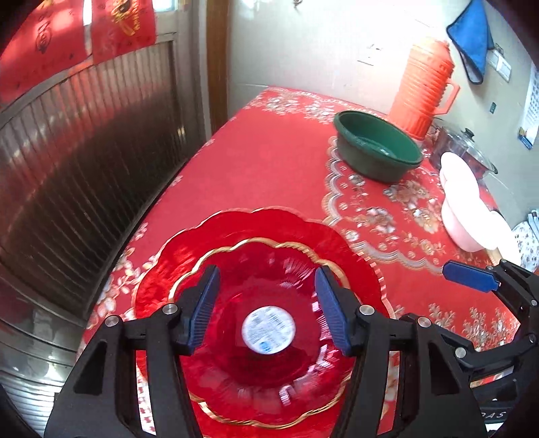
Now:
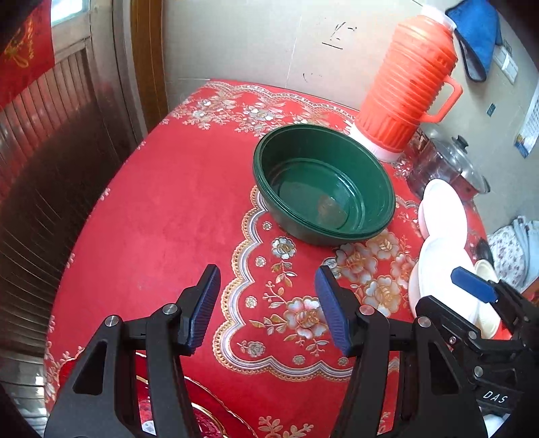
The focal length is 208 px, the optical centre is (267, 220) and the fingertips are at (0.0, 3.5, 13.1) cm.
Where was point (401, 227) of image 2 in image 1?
[429, 185]
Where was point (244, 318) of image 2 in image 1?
[340, 214]
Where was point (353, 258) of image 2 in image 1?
[401, 192]
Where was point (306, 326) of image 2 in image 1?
[382, 224]
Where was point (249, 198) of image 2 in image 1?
[327, 153]
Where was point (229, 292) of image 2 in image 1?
[327, 199]
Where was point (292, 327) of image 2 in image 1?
[373, 224]
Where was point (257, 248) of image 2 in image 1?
[340, 178]
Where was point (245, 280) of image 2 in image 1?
[336, 194]
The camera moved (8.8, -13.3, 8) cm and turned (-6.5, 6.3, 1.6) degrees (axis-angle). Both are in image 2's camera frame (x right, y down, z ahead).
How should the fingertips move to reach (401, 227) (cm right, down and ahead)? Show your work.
Same point in image 1: (429, 185)
Lens distortion: too large to triangulate
Depth: about 27.7 cm
Right of the camera: about 21.1 cm
Down from the camera: about 1.1 cm
From the fingertips = (right, down, depth) - fingertips = (21.1, 1.1, 27.7) - (0.0, 3.5, 13.1) = (21.1, -2.4, 14.6) cm
Would the fingertips close on that exact spot? no
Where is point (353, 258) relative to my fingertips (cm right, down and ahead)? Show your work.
Same point in image 1: (401, 192)
Lens distortion: too large to triangulate
Depth: about 23.6 cm
Right of the camera: about 10.5 cm
Down from the camera: about 4.6 cm
From the fingertips = (right, down, depth) - fingertips = (10.5, 4.6, 23.6) - (0.0, 3.5, 13.1) = (10.5, 1.1, 10.5) cm
Would the fingertips close on that exact spot? no
